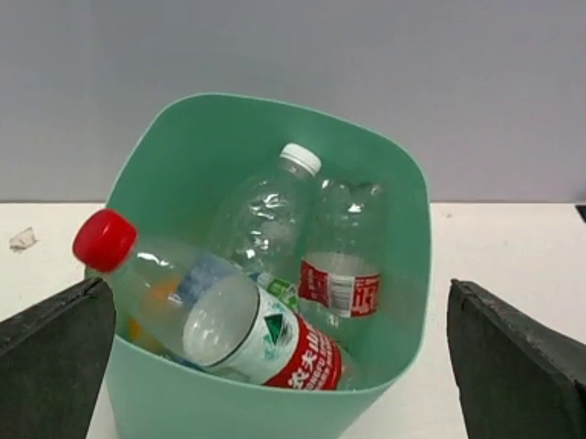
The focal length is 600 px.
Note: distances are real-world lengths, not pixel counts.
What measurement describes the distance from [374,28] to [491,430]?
1.632ft

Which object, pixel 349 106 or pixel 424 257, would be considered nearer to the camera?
pixel 424 257

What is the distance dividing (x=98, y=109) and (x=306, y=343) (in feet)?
1.081

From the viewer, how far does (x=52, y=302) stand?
12.3cm

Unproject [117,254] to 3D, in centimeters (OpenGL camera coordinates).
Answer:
(-9.2, -1.8, -31.4)

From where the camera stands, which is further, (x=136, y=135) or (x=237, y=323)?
(x=136, y=135)

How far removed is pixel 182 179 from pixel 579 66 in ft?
1.492

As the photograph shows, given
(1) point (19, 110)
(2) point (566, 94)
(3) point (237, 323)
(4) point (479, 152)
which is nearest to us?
(3) point (237, 323)

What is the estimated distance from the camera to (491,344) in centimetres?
11.3

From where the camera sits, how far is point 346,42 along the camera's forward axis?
0.565 m

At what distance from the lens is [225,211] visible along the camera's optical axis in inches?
17.52

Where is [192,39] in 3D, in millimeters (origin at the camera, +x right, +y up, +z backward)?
(-89, 159, -532)

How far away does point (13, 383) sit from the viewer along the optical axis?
9.9cm

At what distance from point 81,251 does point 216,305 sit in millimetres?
80

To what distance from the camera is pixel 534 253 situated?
2.510 feet

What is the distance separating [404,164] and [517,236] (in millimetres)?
404

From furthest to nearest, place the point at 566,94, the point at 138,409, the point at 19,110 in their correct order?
the point at 566,94, the point at 19,110, the point at 138,409

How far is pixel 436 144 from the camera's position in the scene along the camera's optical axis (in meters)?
0.698

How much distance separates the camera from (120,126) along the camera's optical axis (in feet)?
1.943

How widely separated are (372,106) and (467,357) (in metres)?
0.528

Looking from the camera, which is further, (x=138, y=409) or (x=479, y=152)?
(x=479, y=152)

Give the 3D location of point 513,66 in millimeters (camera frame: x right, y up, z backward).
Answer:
(231, 160, -626)

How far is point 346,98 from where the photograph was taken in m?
0.619
